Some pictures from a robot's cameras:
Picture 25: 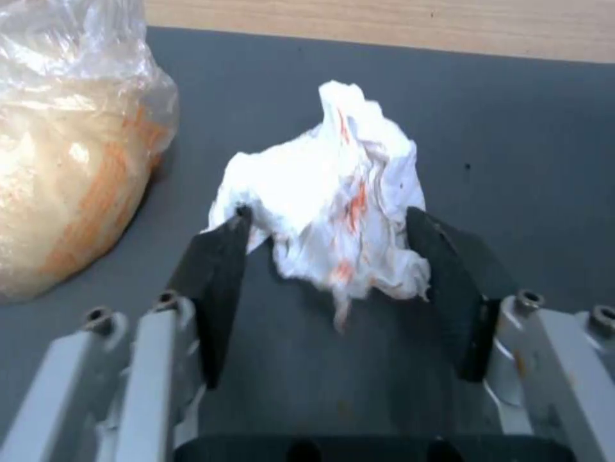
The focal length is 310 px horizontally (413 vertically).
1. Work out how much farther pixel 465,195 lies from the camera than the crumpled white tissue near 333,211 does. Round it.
Pixel 465,195 is farther from the camera than the crumpled white tissue near 333,211 by 1 inch.
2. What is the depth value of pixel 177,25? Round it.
Pixel 177,25 appears at a camera distance of 9 inches.
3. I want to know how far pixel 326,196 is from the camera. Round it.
By my estimate, pixel 326,196 is 5 inches from the camera.
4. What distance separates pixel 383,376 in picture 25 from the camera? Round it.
The z-distance from the camera to pixel 383,376 in picture 25 is 4 inches.
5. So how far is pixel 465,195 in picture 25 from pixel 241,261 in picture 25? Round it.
distance from pixel 465,195 in picture 25 to pixel 241,261 in picture 25 is roughly 4 inches
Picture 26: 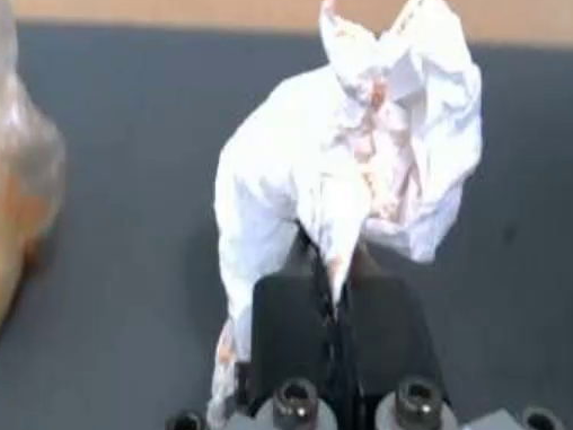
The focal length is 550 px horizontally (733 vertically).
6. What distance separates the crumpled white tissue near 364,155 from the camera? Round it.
The crumpled white tissue near 364,155 sits 5 inches from the camera.
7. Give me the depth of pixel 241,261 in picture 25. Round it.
Relative to the camera, pixel 241,261 in picture 25 sits at a depth of 5 inches.
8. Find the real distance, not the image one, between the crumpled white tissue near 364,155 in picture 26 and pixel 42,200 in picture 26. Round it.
Straight-line distance, the crumpled white tissue near 364,155 in picture 26 to pixel 42,200 in picture 26: 3 inches.
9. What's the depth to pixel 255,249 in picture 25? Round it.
The camera is separated from pixel 255,249 in picture 25 by 5 inches.
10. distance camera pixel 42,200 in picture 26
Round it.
The range from the camera to pixel 42,200 in picture 26 is 6 inches.
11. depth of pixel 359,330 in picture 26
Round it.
Pixel 359,330 in picture 26 has a depth from the camera of 4 inches.
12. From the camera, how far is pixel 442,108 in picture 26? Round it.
Pixel 442,108 in picture 26 lies at roughly 5 inches from the camera.
